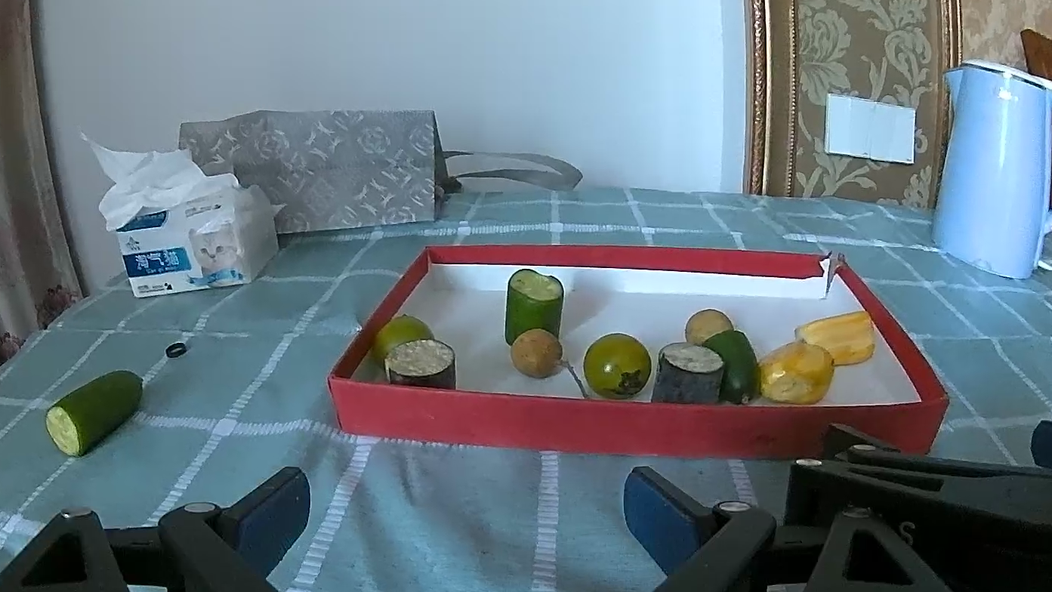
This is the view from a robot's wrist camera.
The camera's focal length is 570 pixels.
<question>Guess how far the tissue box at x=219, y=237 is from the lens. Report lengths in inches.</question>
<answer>17.9</answer>
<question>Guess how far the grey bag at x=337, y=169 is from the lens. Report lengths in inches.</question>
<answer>22.0</answer>
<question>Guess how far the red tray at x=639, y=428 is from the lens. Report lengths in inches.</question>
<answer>9.5</answer>
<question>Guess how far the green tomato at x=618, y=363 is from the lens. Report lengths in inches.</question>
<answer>11.1</answer>
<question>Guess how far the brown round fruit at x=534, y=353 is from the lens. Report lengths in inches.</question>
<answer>12.0</answer>
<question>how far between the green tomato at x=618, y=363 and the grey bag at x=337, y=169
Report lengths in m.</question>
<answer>0.399</answer>
